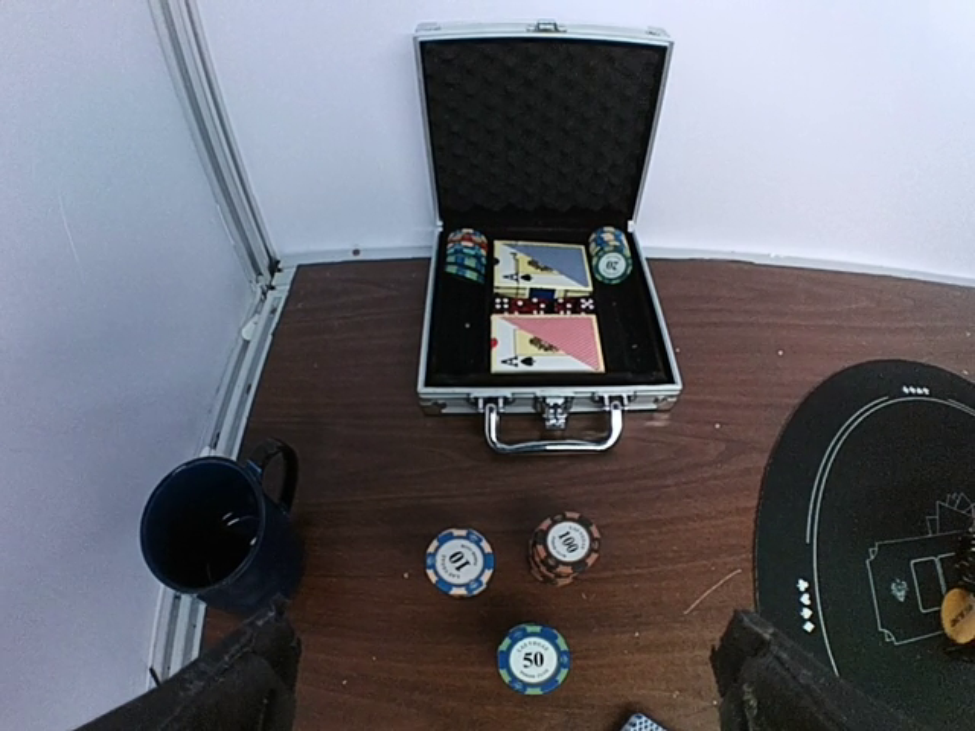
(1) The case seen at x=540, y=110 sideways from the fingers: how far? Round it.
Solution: right: 0.03 meters
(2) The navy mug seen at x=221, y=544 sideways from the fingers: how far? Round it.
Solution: left: 0.21 meters
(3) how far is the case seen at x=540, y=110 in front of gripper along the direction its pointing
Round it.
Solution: 0.39 meters
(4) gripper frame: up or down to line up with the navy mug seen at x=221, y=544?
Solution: down
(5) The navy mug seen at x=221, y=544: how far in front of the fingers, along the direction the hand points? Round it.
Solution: 0.18 meters
